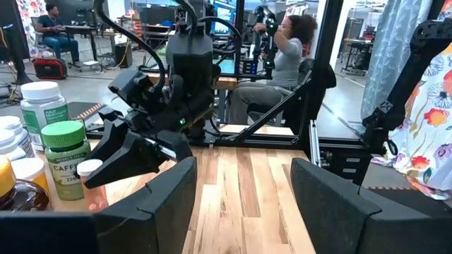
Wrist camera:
First claim: the cap at [63, 133] is not nearer the camera than the amber jar. Second claim: the amber jar is not nearer the camera than the cap at [63, 133]. Which is mistaken, the first claim or the second claim?
=> the second claim
From the camera's view, which way would the amber jar have to be slid to move it away from the gripper, right or left?
=> left
With focus locked on the cap at [63, 133], does the amber jar sit behind the focus or in front of the focus?
=> in front of the focus
To centre the amber jar in the photo, should the amber jar be slid right or left, as seen from the camera?
=> right
